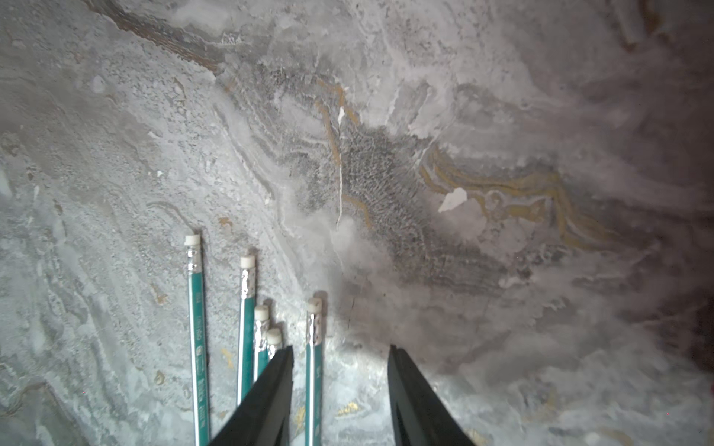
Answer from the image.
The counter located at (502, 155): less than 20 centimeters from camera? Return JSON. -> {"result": true}
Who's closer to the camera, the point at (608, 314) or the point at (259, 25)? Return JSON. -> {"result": "point at (608, 314)"}
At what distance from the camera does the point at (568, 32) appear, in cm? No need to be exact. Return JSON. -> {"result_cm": 10}
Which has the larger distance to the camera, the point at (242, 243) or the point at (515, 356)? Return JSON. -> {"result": "point at (242, 243)"}
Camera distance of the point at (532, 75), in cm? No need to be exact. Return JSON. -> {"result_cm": 10}
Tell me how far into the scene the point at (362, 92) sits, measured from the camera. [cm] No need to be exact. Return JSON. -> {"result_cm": 12}
